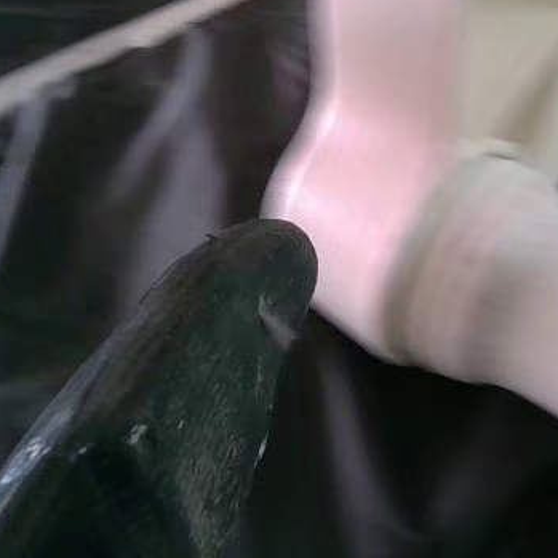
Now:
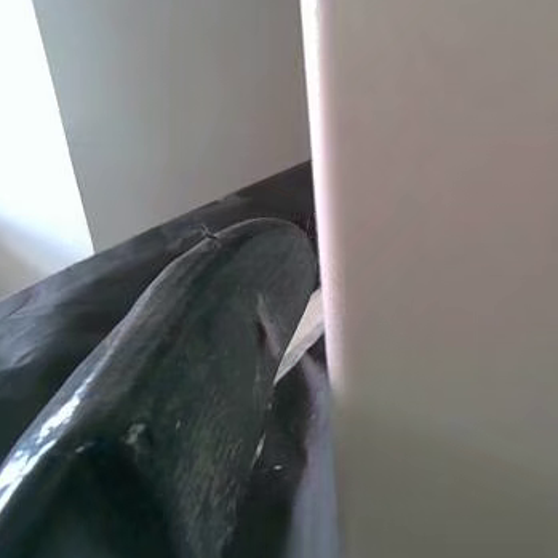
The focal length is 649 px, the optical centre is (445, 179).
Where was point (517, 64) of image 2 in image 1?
out of view
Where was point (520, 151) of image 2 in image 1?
out of view
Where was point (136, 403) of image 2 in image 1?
on the gripper
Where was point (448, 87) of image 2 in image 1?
out of view
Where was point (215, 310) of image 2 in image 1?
on the gripper
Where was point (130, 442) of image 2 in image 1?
on the gripper
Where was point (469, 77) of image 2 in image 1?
out of view
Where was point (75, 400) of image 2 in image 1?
on the gripper
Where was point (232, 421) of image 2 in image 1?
on the gripper
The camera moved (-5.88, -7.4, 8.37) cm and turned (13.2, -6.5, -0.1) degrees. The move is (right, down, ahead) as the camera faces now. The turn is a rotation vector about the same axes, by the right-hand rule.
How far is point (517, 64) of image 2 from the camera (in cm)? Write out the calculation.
Same point in image 1: out of view, so can't triangulate
Estimated depth ≈ 5.5 cm
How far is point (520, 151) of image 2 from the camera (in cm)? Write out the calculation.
Same point in image 1: out of view, so can't triangulate
Estimated depth ≈ 5.7 cm
